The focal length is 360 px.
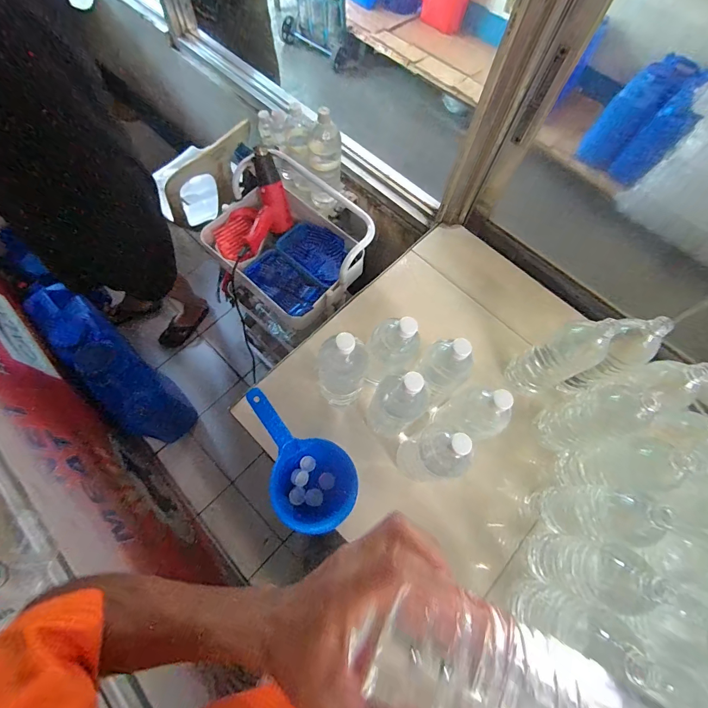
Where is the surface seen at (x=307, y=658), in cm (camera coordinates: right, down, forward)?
(-2.9, 18.9, 22.9)

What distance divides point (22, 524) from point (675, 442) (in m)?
0.999

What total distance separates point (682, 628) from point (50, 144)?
1.799 metres

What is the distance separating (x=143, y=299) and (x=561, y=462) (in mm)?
1642

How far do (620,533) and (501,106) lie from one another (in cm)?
77.0

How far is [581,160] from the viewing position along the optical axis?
7.110ft

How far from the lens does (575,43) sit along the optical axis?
1.965ft

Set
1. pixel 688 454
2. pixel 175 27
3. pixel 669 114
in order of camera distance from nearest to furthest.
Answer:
pixel 688 454 → pixel 175 27 → pixel 669 114

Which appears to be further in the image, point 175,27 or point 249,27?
point 249,27

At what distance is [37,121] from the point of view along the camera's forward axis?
102.8cm

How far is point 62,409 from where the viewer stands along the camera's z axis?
990 millimetres

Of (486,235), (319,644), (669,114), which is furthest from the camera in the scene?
(669,114)

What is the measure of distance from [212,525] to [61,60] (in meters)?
1.560

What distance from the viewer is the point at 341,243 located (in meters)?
1.051

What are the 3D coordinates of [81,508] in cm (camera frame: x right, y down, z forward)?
(-57.7, 32.5, 76.3)

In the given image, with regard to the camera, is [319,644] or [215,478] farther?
[215,478]

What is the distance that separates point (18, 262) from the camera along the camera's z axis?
1207mm

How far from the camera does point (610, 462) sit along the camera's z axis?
2.030 feet

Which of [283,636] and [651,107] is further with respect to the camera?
[651,107]

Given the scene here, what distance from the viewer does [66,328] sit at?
1.243 m

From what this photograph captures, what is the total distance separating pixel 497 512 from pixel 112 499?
36.43 inches

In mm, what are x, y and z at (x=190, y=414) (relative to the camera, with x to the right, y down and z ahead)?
(-689, 251, 1515)

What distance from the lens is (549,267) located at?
95.1 centimetres
